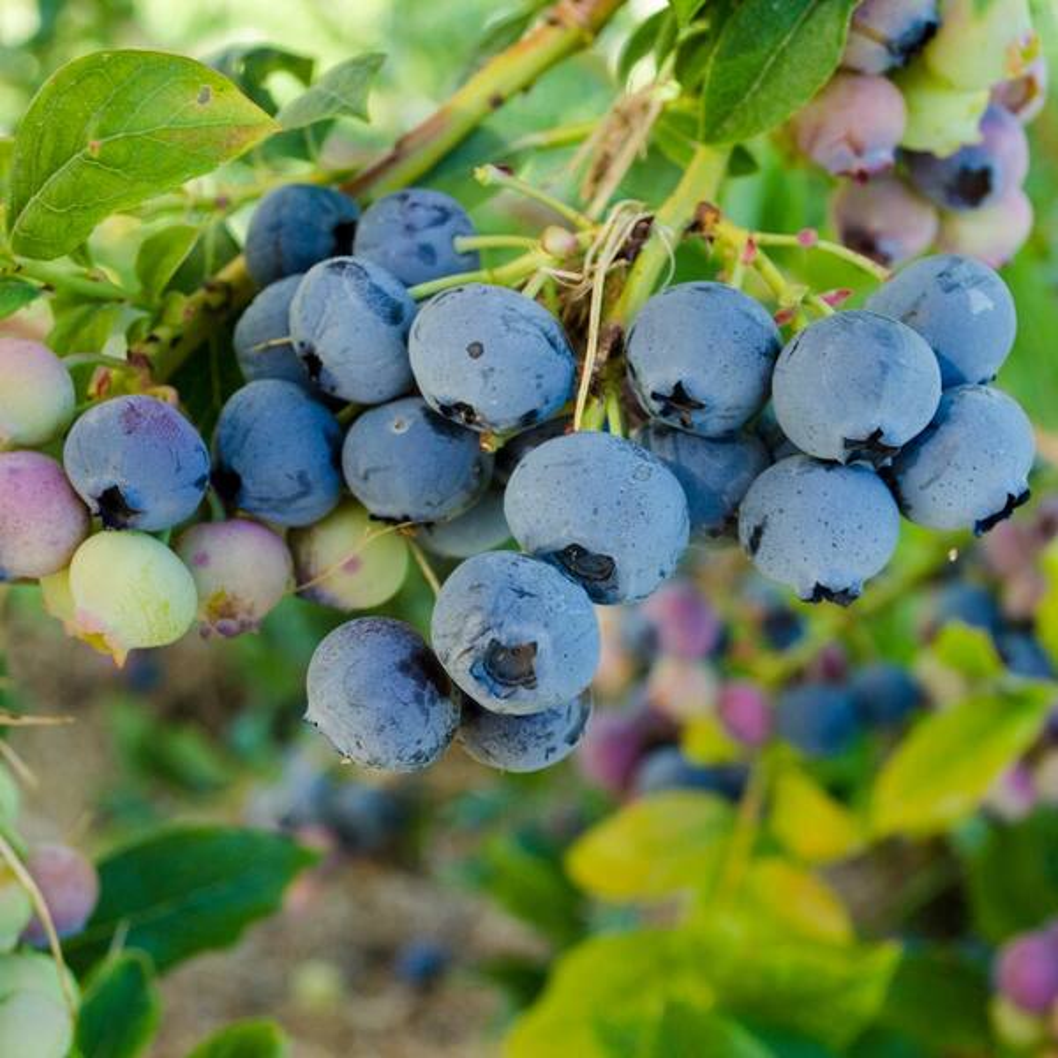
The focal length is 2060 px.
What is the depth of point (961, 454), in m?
0.181
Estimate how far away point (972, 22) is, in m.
0.215
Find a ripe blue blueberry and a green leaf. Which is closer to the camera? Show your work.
Ripe blue blueberry: at (600, 514), depth ≈ 17.0 cm
Green leaf: at (120, 143), depth ≈ 19.0 cm
Compare the depths: 17.0 < 19.0
Closer: ripe blue blueberry
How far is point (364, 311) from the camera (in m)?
0.184
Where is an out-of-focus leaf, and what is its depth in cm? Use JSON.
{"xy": [956, 759], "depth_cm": 33.2}
